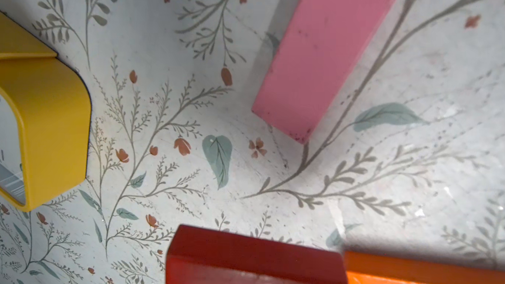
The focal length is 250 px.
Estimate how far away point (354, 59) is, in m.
0.088
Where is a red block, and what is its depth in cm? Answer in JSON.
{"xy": [256, 272], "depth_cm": 8.1}
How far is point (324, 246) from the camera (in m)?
0.144
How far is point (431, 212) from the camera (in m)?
0.114
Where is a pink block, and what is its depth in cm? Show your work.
Pixel: (325, 42)
Edge pixels: (287, 26), (354, 67)
Apparent size = √((354 - 287)² + (67 - 26)²) = 79 px
True size ≈ 2.8 cm
Depth = focal length · true size / apparent size = 250 · 2.8 / 79 = 8.9 cm
